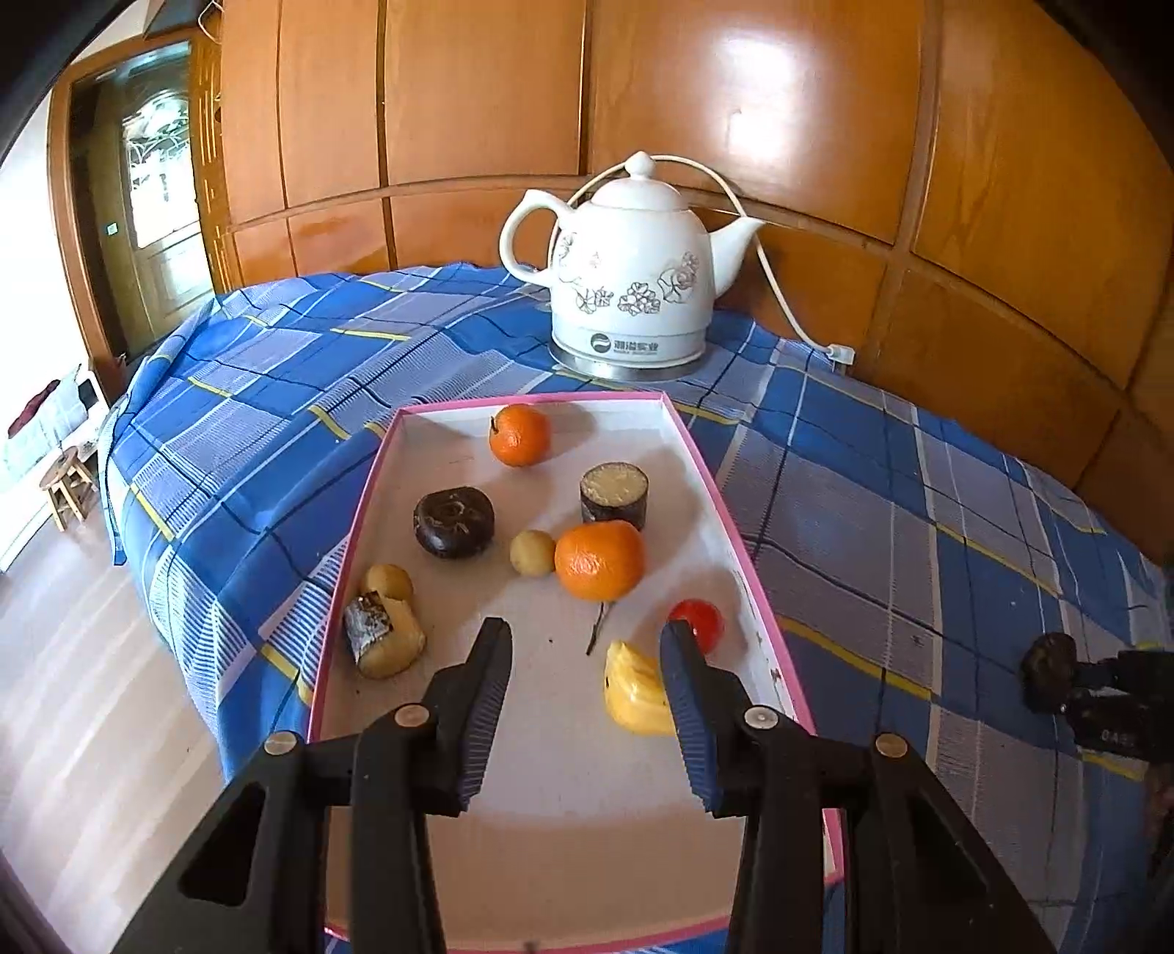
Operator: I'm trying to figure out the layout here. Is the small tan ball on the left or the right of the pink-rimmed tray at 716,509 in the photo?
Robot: Left.
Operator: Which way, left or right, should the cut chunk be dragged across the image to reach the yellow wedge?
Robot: Right.
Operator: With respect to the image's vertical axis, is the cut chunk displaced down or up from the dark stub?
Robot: Down.
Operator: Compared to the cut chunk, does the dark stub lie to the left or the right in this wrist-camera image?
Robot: Right.
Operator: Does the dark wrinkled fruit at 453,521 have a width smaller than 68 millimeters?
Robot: Yep.
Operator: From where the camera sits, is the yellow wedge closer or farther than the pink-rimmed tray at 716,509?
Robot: Closer.
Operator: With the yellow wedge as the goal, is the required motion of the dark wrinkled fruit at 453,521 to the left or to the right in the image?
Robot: Right.
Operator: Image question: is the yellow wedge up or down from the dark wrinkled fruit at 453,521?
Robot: Down.
